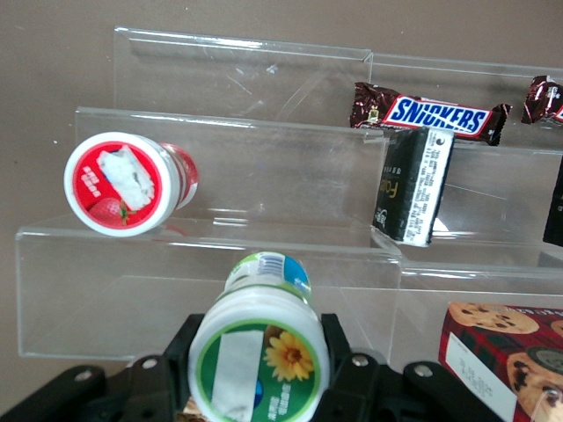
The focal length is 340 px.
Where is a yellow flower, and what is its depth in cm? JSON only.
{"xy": [288, 355], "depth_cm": 12.3}
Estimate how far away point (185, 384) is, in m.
0.118
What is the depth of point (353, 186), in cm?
32.9
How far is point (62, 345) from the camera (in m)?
0.206
